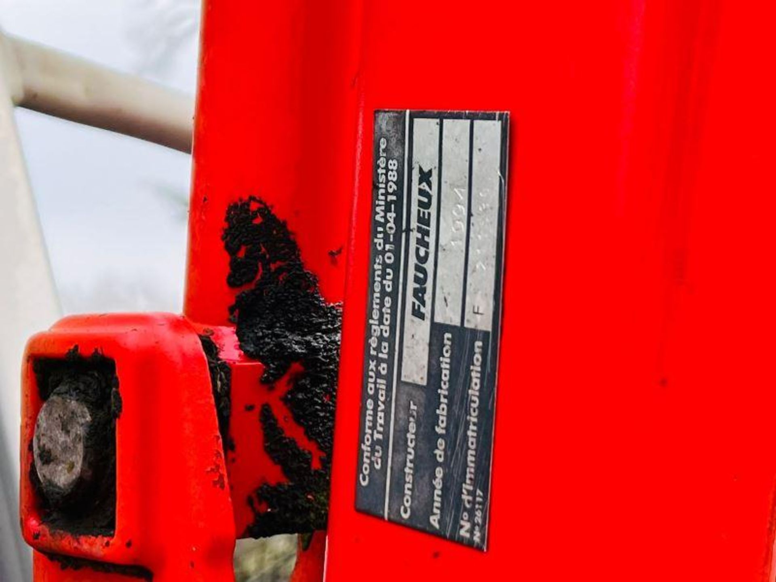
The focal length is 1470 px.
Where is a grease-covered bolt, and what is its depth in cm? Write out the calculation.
Location: (67, 444)
Endpoints: (64, 504), (70, 378)
Apparent size = sqrt((70 - 64)^2 + (504 - 378)^2) = 126 px
Actual size ≈ 3.3 cm
Depth = focal length * actual size / apparent size = 1470 * 3.3 / 126 = 38.5 cm
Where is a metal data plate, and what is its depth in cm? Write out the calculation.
Location: (434, 321)
Endpoints: (424, 529), (443, 113)
Apparent size = sqrt((443 - 424)^2 + (529 - 113)^2) = 416 px
Actual size ≈ 9.4 cm
Depth = focal length * actual size / apparent size = 1470 * 9.4 / 416 = 33.2 cm
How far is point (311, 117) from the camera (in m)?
0.412
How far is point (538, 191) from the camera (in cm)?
32.0
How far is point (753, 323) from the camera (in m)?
0.312
